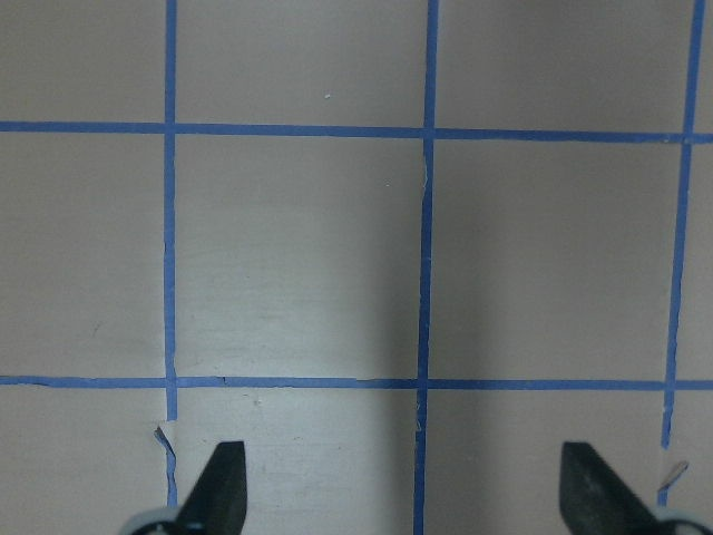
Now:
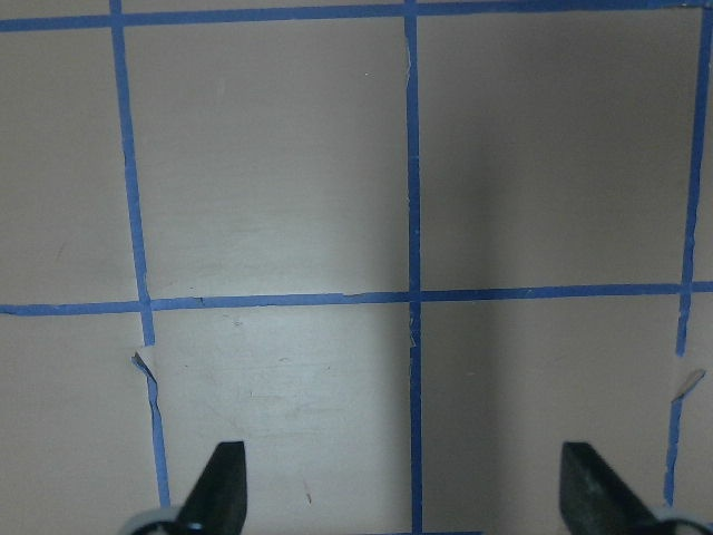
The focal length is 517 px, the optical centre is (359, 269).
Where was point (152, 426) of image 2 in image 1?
[167, 499]
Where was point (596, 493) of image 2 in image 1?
on the gripper
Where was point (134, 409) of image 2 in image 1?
[152, 482]
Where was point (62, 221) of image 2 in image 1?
[102, 301]
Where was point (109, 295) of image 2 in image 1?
[139, 372]
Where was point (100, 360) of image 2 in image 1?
[124, 433]
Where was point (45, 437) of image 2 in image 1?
[64, 505]
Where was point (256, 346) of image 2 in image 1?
[272, 424]
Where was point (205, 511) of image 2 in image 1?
on the gripper
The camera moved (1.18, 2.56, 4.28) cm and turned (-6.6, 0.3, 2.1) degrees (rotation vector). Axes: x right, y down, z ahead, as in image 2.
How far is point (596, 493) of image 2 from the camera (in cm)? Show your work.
In image 1: it moves with the camera, so can't triangulate
Depth ≈ 12.3 cm
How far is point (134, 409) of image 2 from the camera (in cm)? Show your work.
In image 1: (152, 482)
Lens distortion: small
Without the rotation = (152, 482) rotated by (6.6, -0.3, -2.1) degrees = (164, 423)
Parallax in x = 164 - 134 = 30 px
Pixels from centre = 164 - 359 = -195 px
Depth = (focal length · move right - pixels from centre · move ahead) / parallax = (517 · 1.18 - (-195) · 4.28) / 30 = (610.06 - (-834.6)) / 30 = 1444.66 / 30 = 48.2 cm
